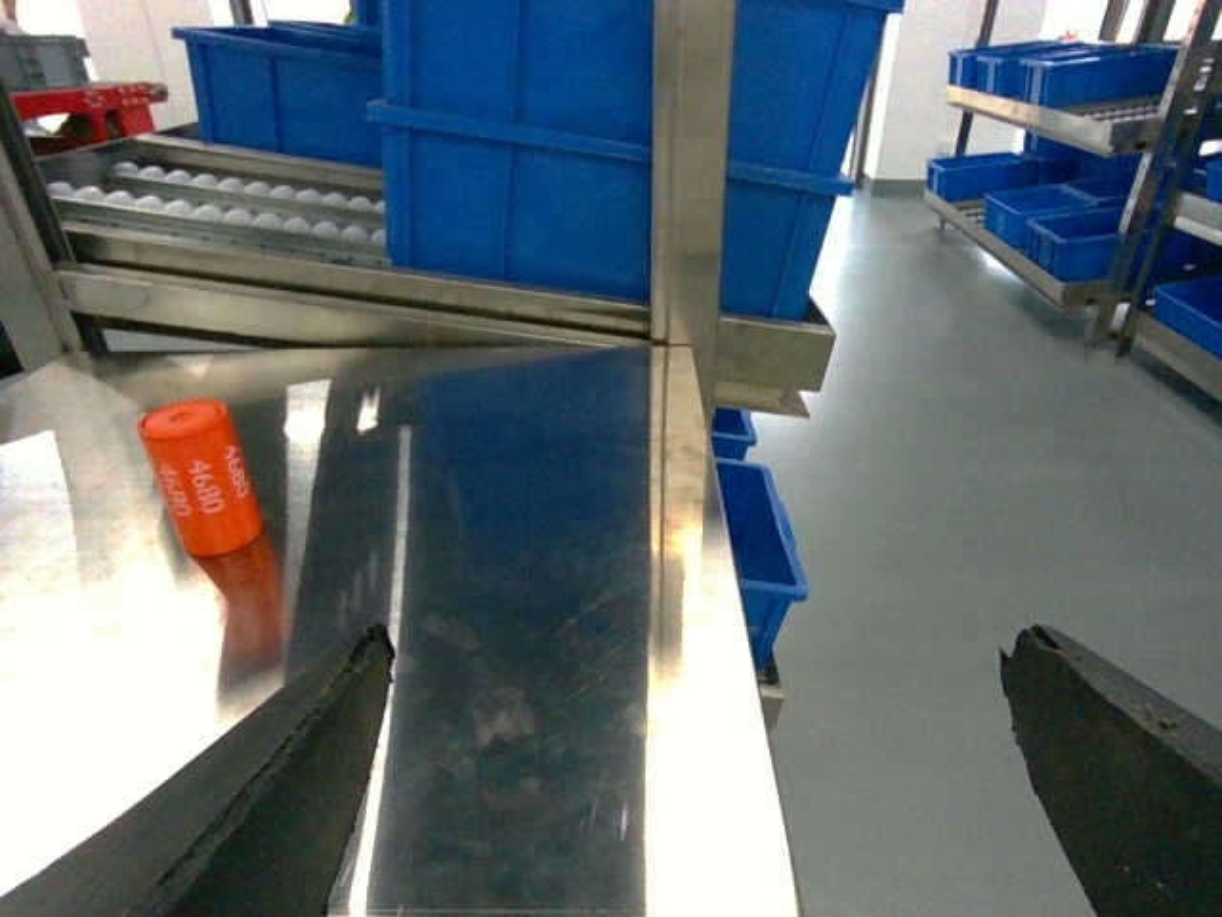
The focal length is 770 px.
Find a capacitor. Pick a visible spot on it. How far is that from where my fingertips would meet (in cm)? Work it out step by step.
Where the fingertips would meet: at (692, 647), depth ~ 10.1 cm
Capacitor: at (201, 480), depth ~ 42.5 cm
Ahead = object depth - fingertip depth = 42.5 - 10.1 = 32.4 cm
Right of the fingertips ~ -24.5 cm
Down from the fingertips ~ -1.9 cm
Straight-line distance = sqrt(ahead**2 + right**2 + down**2) = sqrt(32.4**2 + (-24.5)**2 + (-1.9)**2) = 40.7 cm
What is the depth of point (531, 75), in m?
0.709
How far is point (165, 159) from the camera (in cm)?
111.1
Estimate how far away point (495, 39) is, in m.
0.695
